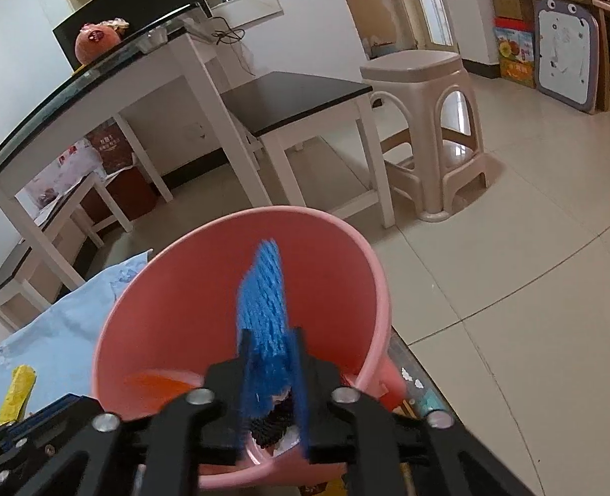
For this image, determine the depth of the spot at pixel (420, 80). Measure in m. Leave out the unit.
0.69

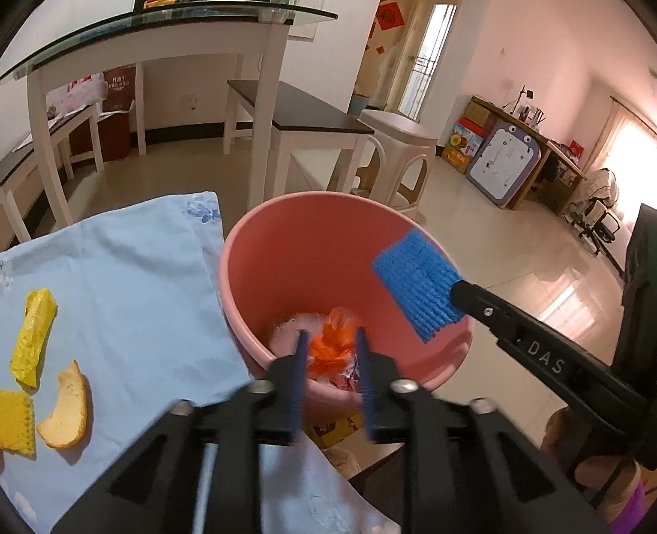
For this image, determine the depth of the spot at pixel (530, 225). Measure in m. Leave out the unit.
1.86

